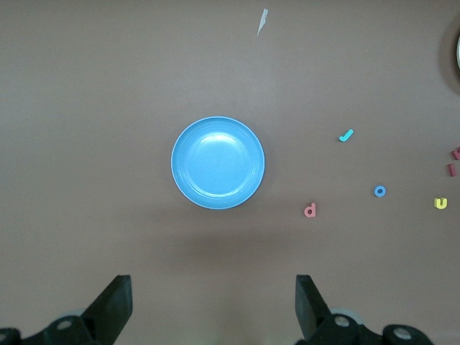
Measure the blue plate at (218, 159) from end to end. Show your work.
Real span: about 19.7 cm
Opposite edges: (171, 162), (264, 162)
Span in pixels = 264 - 171 = 93 px
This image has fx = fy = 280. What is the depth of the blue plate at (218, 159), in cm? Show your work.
Distance = focal length * real span / span in pixels = 280 * 19.7 / 93 = 59.3 cm
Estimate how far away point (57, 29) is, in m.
0.572
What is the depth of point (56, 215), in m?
0.628
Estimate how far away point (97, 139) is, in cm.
60.4
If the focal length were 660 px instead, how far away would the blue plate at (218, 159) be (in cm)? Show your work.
Distance = focal length * real span / span in pixels = 660 * 19.7 / 93 = 139.8 cm
